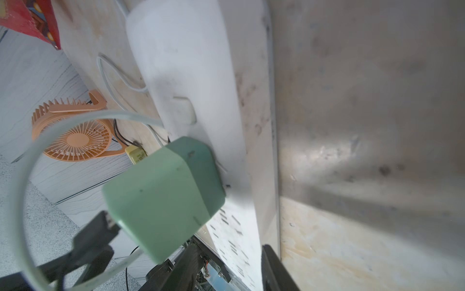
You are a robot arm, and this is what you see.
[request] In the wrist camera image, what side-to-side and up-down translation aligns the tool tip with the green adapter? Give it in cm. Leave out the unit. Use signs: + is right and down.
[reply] [-2.8, -4.1]
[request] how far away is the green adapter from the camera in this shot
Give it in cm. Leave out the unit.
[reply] 6.8
